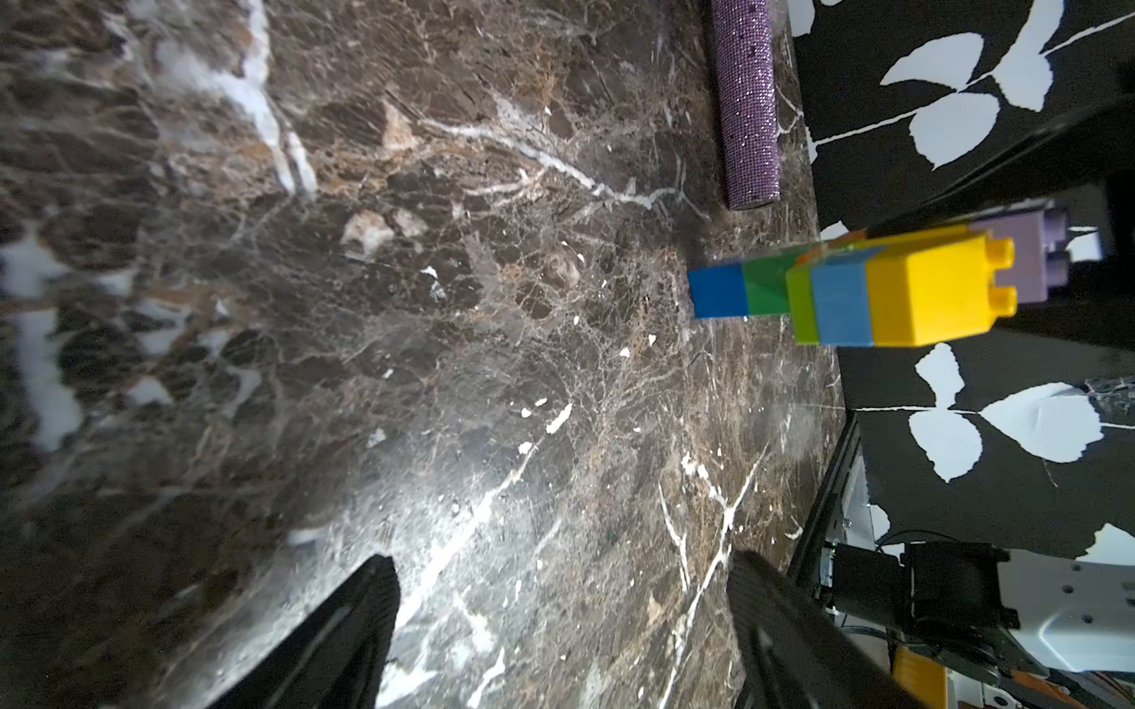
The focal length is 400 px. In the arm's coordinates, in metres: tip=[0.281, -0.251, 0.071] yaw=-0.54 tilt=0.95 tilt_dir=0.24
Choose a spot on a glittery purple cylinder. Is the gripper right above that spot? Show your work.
Glittery purple cylinder: pixel (742, 33)
Where the gripper would land: (439, 521)
Gap right in the image ≈ 0.213 m
Gap up in the image ≈ 0.294 m
Image right, in the arm's axes = (cos(yaw), sin(yaw)) = (cos(-0.54), sin(-0.54)) = (0.858, -0.514)
Image up, in the arm's axes = (-sin(yaw), cos(yaw)) = (0.514, 0.858)
Move = gap right × image right + gap up × image up = 0.213 × (0.858, -0.514) + 0.294 × (0.514, 0.858) = (0.334, 0.143) m
Goal = tip + move = (0.281, -0.251) + (0.334, 0.143) = (0.615, -0.108) m
Distance to move = √(0.334² + 0.143²) = 0.363 m
Lined up (within 0.02 m)? 0.363 ≥ 0.02, so no
